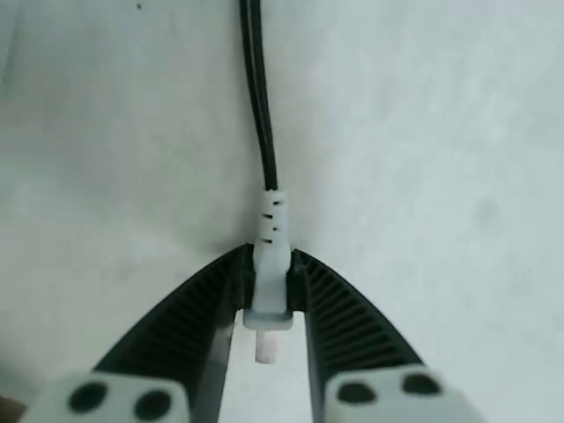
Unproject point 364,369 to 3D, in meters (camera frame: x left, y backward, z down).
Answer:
(-0.018, -0.083, 0.034)

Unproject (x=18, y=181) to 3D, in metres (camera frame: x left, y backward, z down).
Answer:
(0.076, -0.119, -0.007)

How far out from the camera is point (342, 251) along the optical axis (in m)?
0.130

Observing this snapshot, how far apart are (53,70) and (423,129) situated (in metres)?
0.101

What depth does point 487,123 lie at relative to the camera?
0.111 m

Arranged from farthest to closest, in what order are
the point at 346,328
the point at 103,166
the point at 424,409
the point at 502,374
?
1. the point at 502,374
2. the point at 103,166
3. the point at 346,328
4. the point at 424,409

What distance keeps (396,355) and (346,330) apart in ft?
0.042

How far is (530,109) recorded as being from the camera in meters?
0.109

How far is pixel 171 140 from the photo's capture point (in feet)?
0.372

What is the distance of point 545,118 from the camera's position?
11.0 cm

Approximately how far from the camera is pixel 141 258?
0.429ft

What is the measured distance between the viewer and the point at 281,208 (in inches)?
4.62

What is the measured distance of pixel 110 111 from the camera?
11.0 centimetres

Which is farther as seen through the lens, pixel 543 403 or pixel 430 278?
pixel 543 403

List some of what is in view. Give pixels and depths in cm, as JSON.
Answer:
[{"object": "white plug", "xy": [270, 282], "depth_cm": 12.1}]

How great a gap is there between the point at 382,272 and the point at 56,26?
0.385 feet

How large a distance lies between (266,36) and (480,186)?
0.247 ft

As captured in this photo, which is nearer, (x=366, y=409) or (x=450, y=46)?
(x=366, y=409)
